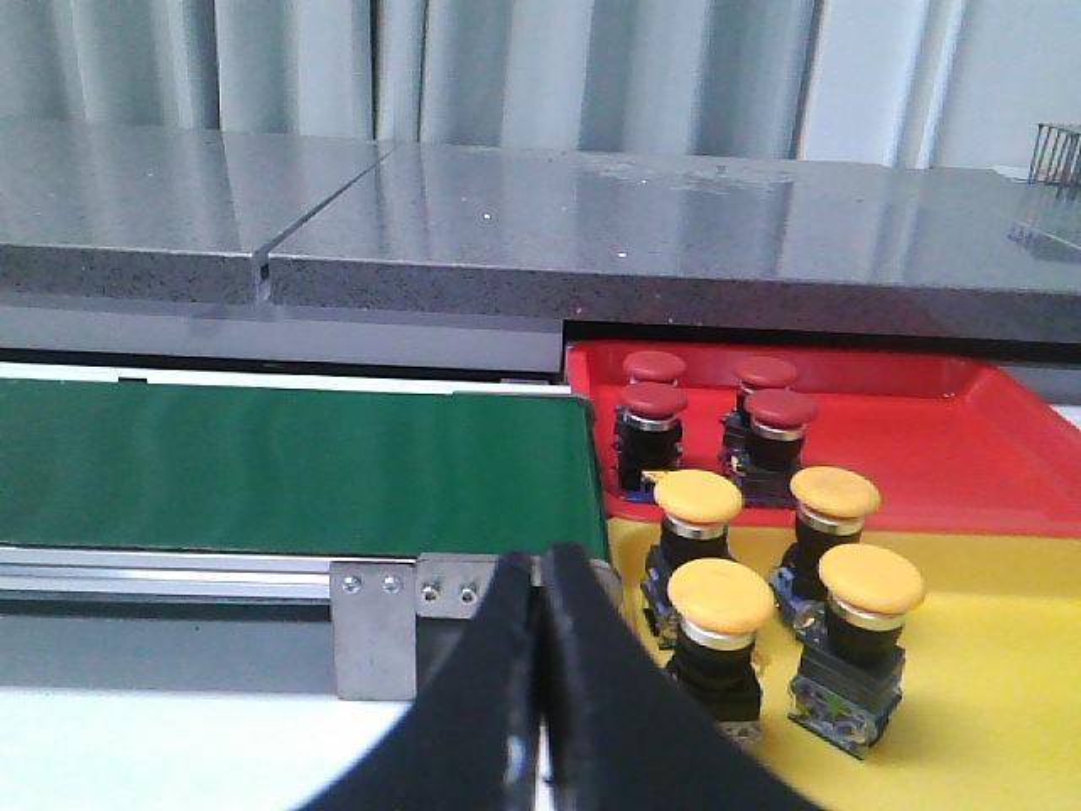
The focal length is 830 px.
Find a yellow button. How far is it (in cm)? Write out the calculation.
Pixel: (696, 497)
Edges: (654, 496), (740, 496)
Apparent size = 740 − 654 = 86 px
True size ≈ 3.7 cm
Distance = focal length × true size / apparent size = 830 × 3.7 / 86 = 35.7 cm
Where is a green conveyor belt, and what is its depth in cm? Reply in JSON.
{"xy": [110, 465], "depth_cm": 37.8}
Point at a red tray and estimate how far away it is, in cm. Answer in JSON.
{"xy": [963, 448], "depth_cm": 57.2}
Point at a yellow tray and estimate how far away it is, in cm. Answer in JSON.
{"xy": [985, 725], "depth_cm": 34.7}
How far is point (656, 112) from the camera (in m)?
1.15
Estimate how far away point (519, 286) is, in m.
0.61
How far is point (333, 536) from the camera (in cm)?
33.5
